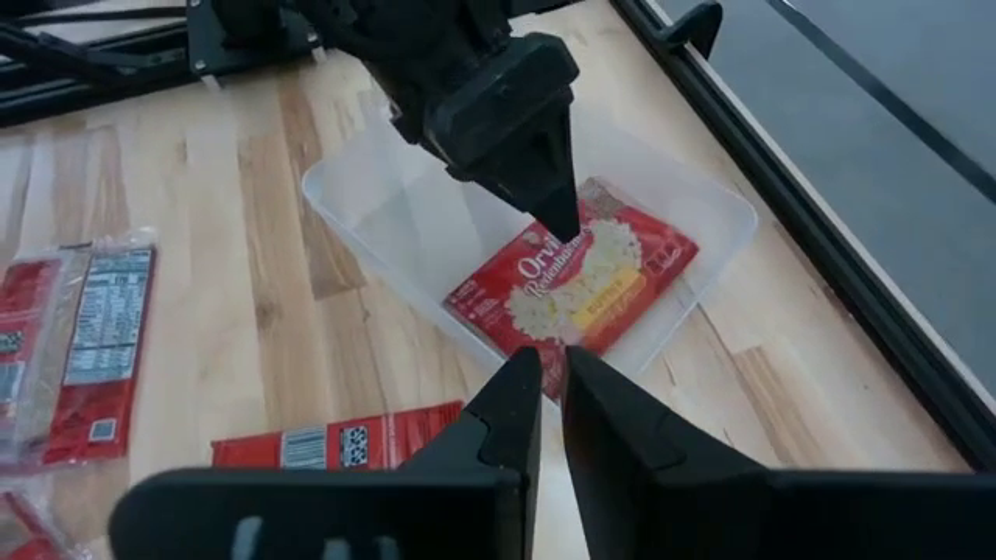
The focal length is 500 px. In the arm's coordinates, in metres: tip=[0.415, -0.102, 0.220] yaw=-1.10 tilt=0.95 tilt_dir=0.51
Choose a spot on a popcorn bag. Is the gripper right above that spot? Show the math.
Popcorn bag: pixel (557, 294)
Where the gripper would land: (537, 525)
Gap right in the image: about 0.016 m
Gap up in the image: about 0.124 m
Image right, in the arm's axes = (cos(yaw), sin(yaw)) = (cos(-1.10), sin(-1.10)) = (0.454, -0.891)
Image up, in the arm's axes = (-sin(yaw), cos(yaw)) = (0.891, 0.454)
Move = gap right * image right + gap up * image up = 0.016 * (0.454, -0.891) + 0.124 * (0.891, 0.454) = (0.118, 0.042) m
New position = tip + move = (0.415, -0.102) + (0.118, 0.042) = (0.533, -0.060) m
Distance to move = sqrt(0.118^2 + 0.042^2) = 0.125 m
Lined up (within 0.02 m)? 0.125 >= 0.02, so no
